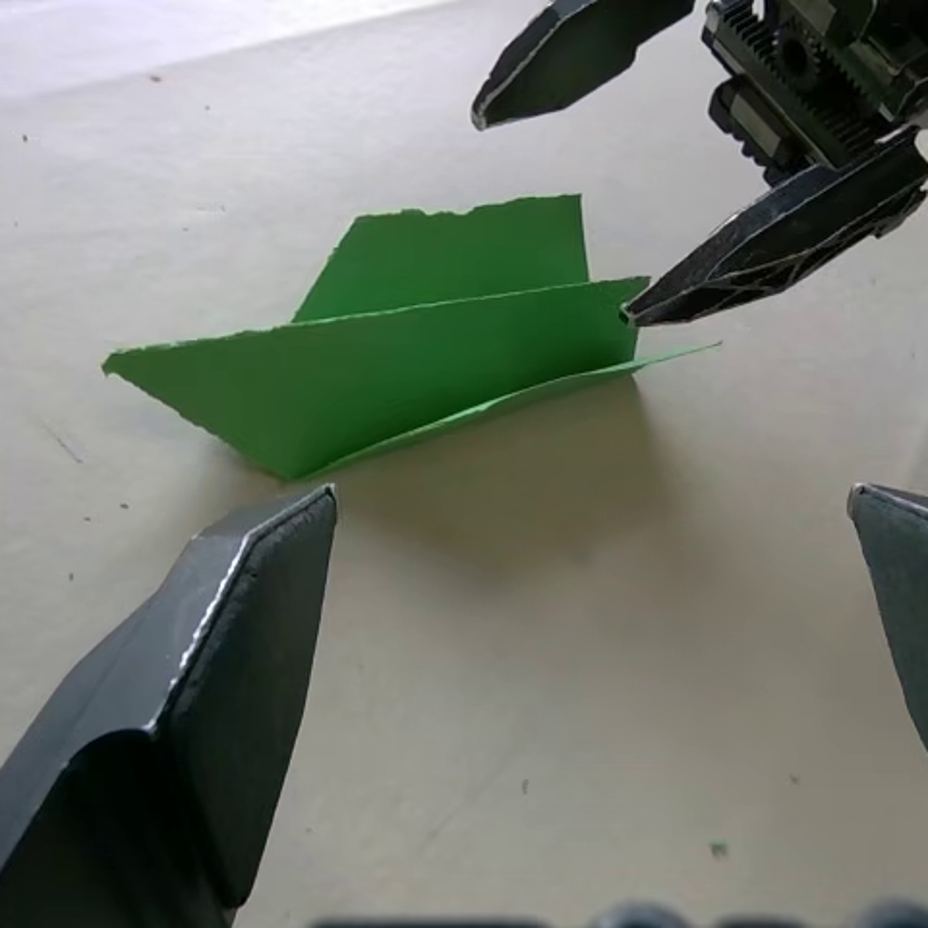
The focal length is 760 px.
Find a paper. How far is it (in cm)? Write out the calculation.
Pixel: (509, 327)
Endpoints: (346, 234), (413, 442)
Apparent span = √((413 − 346)² + (442 − 234)²) = 219 px
Real span ≈ 5.8 cm
Distance from the camera = focal length × real span ÷ apparent span = 760 × 5.8 ÷ 219 = 20.1 cm
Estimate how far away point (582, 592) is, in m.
0.181
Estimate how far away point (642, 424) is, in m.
0.223
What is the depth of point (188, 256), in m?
0.205
